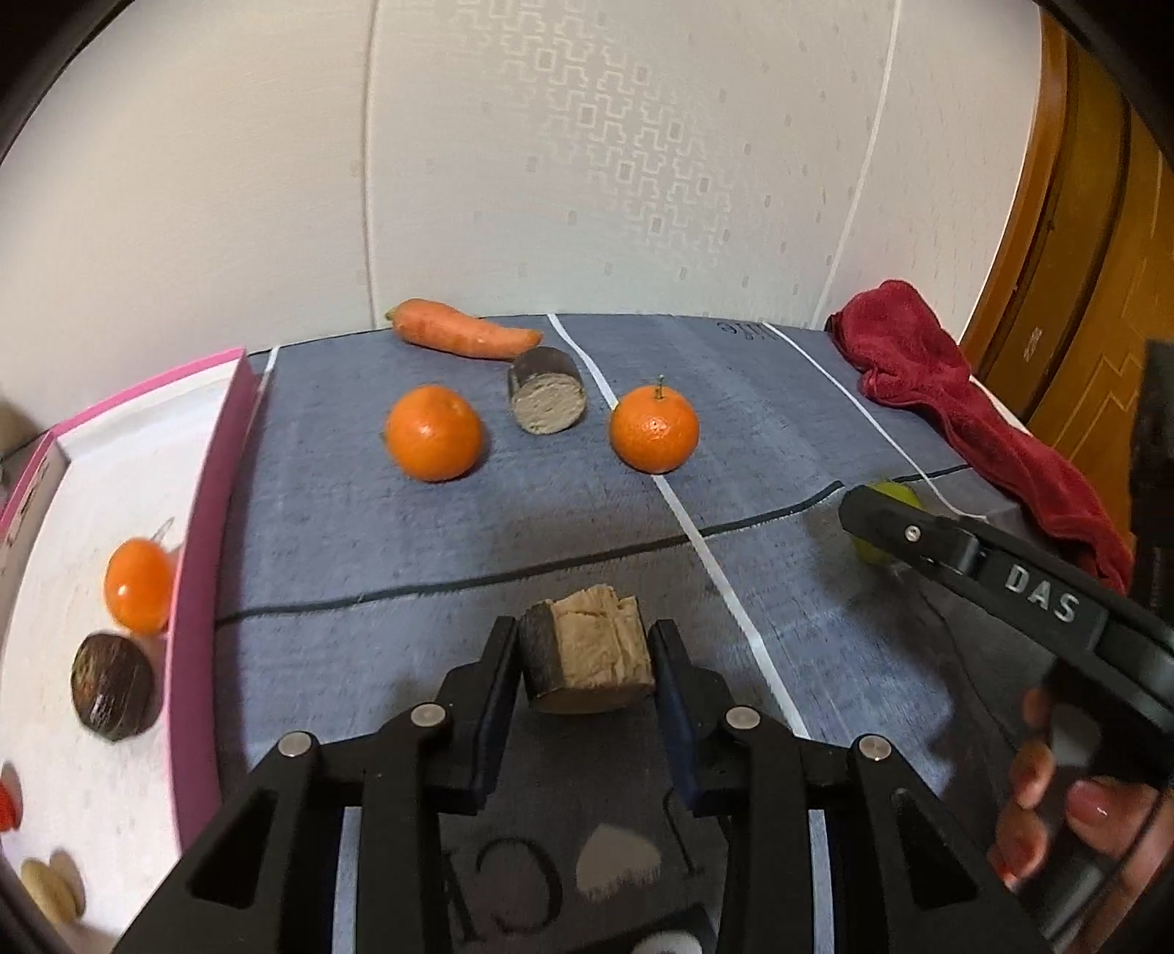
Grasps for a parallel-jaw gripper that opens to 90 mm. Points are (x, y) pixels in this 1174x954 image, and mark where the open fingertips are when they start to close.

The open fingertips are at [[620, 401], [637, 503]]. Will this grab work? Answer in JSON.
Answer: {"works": true}

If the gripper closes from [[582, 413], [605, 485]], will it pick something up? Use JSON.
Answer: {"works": false, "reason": "slips"}

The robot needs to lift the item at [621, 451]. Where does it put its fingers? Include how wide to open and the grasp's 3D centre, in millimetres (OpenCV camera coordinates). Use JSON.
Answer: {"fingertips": [[586, 448], [709, 453]], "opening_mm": 58, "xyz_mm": [30, -27, 197]}

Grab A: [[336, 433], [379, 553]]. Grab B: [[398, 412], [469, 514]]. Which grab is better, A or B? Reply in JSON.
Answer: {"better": "B", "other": "misses"}

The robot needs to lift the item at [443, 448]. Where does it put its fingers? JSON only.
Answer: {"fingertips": [[367, 458], [497, 429]]}

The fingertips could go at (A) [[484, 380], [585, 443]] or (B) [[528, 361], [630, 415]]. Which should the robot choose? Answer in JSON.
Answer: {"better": "A", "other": "slips"}

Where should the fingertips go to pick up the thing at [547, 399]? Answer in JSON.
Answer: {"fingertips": [[462, 401], [624, 406]]}

